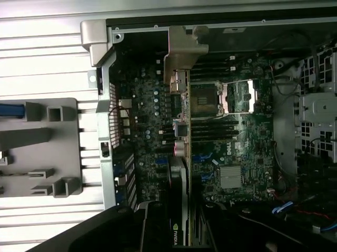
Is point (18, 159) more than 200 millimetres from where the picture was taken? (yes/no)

Yes

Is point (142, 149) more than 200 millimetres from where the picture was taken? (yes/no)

Yes

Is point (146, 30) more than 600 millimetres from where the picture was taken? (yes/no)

No

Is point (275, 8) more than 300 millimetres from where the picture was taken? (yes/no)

Yes

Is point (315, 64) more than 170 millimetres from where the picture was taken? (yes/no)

Yes

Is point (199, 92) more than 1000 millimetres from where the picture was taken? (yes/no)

No

